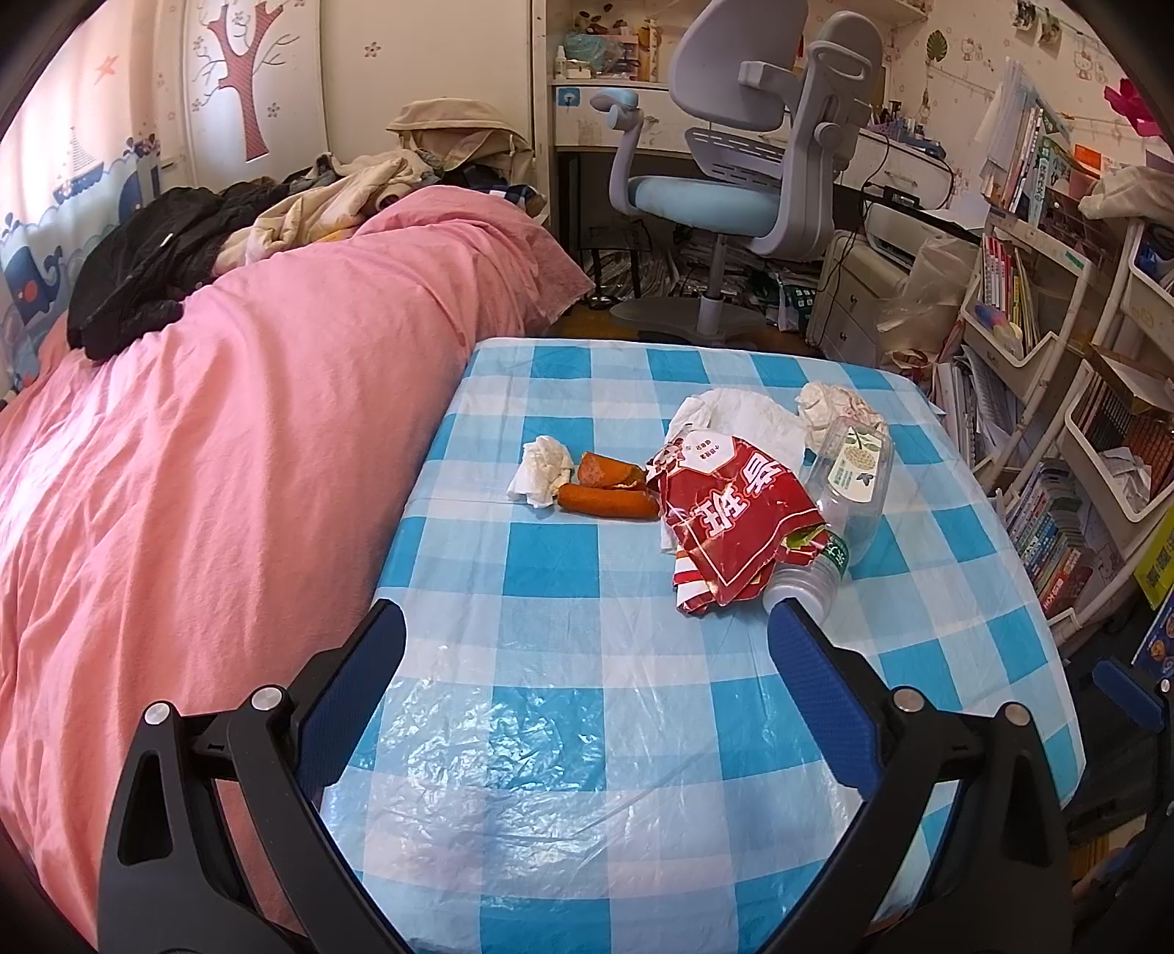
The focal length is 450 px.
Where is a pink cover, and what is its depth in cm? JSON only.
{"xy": [202, 498], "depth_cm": 22.2}
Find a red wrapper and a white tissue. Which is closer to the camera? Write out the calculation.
Red wrapper: pixel (731, 505), depth: about 26.0 cm
White tissue: pixel (548, 465), depth: about 30.6 cm
Compare the depths: 26.0 < 30.6
Closer: red wrapper
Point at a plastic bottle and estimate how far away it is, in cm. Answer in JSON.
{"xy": [845, 481], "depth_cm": 24.2}
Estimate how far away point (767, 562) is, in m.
0.222
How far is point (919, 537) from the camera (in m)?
0.275
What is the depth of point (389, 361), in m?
0.354
